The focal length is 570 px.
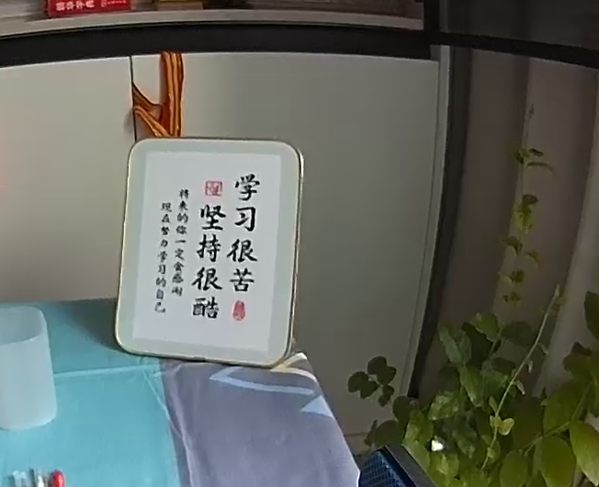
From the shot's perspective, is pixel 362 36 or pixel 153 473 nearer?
pixel 153 473

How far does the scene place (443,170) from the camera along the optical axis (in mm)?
1022

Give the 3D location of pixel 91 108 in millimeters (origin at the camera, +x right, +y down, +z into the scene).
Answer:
(-312, -214, 819)

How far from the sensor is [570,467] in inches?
23.81

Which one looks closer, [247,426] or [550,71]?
[247,426]

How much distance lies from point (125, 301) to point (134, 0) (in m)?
0.503

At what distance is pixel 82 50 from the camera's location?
80.0cm

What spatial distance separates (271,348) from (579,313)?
18.02 inches

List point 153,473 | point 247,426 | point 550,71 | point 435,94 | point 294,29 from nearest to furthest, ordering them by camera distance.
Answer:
point 153,473
point 247,426
point 550,71
point 294,29
point 435,94

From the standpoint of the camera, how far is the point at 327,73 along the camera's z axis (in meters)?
0.905

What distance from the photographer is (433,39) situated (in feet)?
3.060

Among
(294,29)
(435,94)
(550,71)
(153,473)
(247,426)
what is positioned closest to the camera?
(153,473)

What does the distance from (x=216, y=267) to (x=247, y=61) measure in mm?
407

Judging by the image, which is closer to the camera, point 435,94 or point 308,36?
point 308,36

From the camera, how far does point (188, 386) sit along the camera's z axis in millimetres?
552

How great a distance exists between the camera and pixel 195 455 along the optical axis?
46.1 cm

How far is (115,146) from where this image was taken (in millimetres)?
850

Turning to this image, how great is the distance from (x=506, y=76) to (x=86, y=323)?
767 millimetres

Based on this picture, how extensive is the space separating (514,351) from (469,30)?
536 millimetres

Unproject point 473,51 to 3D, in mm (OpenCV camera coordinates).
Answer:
(337, -343, 971)

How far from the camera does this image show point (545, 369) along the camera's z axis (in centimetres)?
76.6

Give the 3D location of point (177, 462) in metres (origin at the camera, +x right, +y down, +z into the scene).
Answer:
(-0.097, 0.187, 0.449)

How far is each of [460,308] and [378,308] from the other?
0.541 ft
